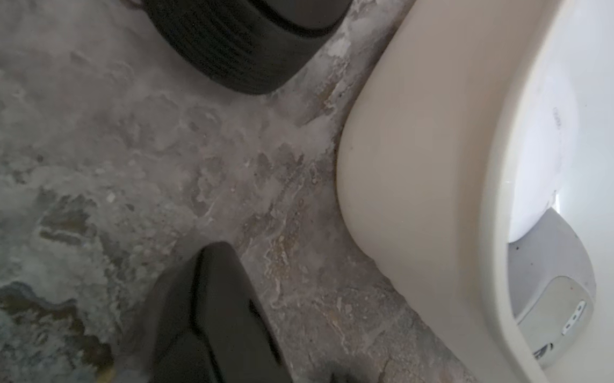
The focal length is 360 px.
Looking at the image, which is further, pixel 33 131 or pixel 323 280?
pixel 323 280

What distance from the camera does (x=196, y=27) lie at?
0.279 feet

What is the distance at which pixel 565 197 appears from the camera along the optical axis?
0.981ft

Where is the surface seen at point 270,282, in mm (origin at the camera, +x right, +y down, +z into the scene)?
(-15, 32, 135)

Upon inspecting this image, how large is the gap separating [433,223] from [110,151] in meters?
0.093

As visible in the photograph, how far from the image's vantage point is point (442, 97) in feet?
0.367

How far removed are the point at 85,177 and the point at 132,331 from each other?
0.046 m

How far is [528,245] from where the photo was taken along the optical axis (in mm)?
237

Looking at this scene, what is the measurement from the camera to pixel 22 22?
2.95 inches

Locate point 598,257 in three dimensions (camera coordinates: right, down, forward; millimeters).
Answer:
(198, 42, 280)

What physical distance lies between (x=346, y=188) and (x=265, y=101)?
0.045 m

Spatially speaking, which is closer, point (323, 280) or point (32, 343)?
point (32, 343)

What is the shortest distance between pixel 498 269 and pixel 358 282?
78 millimetres

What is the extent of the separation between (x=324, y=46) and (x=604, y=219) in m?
0.258

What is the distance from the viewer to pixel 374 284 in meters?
0.176

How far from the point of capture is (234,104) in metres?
0.115

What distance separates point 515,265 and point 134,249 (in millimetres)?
221

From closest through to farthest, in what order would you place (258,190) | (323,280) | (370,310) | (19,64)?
(19,64) < (258,190) < (323,280) < (370,310)

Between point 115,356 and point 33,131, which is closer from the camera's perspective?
point 33,131

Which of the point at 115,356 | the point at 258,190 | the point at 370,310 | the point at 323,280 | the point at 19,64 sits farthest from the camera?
the point at 370,310

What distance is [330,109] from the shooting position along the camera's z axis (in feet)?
0.468

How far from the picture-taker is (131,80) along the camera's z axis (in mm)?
93

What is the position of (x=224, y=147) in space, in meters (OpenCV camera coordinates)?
(-0.027, -0.013, 0.114)
